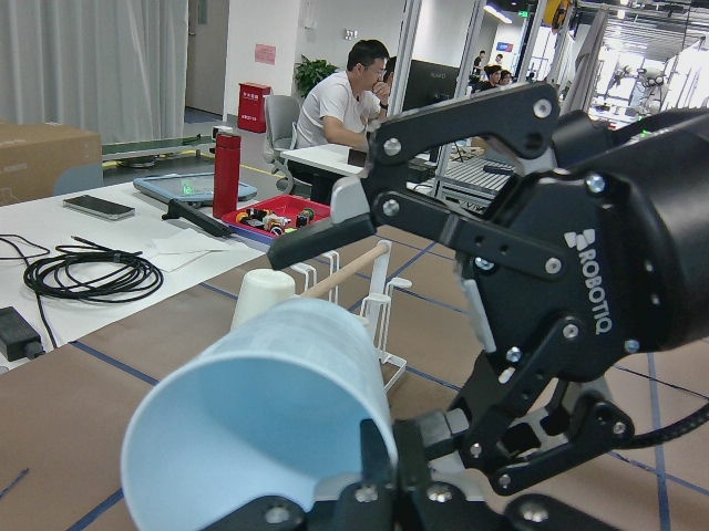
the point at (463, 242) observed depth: 0.169 meters
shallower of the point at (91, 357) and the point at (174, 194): the point at (91, 357)
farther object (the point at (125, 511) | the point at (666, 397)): the point at (666, 397)
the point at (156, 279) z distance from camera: 1.009 meters
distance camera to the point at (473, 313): 0.185 meters
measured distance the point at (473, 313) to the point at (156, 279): 0.931 meters
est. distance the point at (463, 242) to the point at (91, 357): 0.612 meters
